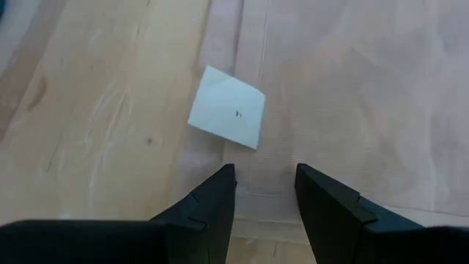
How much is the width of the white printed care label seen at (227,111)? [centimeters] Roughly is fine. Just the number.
3
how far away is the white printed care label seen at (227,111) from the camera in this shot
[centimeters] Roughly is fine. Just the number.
12
